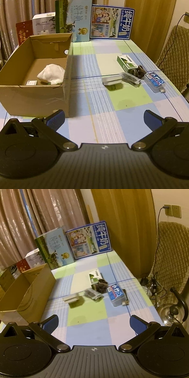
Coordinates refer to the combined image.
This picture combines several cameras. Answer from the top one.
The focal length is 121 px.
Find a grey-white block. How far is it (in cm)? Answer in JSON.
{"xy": [112, 79], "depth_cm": 40.8}
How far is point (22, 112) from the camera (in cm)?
28.8
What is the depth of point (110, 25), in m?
0.72
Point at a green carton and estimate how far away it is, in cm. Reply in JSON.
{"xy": [126, 62], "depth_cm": 53.3}
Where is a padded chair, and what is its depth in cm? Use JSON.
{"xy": [183, 59], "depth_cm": 80.0}
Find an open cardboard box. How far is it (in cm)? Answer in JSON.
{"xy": [32, 90], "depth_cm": 23.9}
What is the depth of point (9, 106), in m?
0.26
